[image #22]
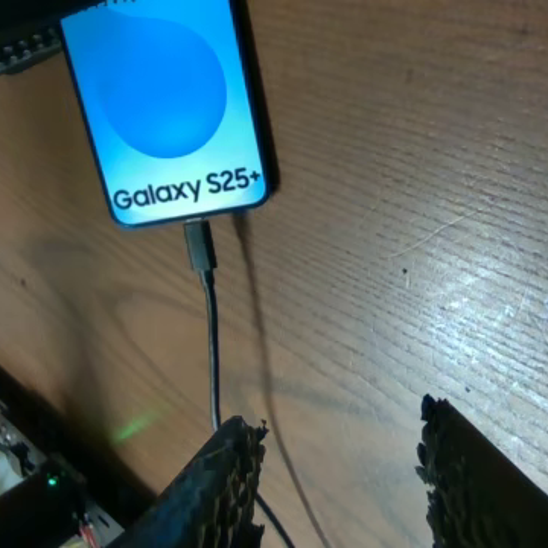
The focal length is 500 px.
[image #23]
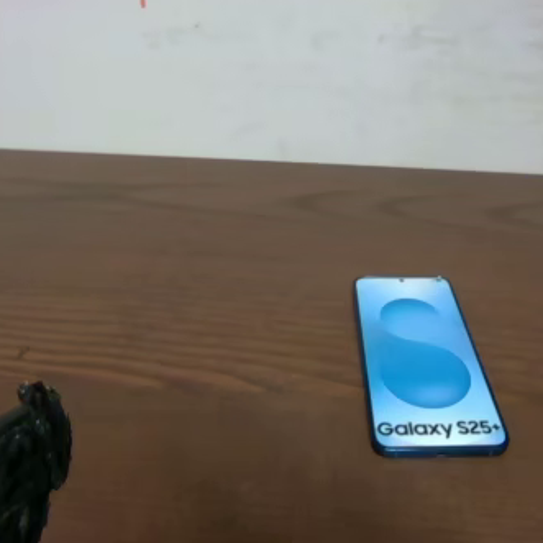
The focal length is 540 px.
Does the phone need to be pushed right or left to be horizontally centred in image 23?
Left
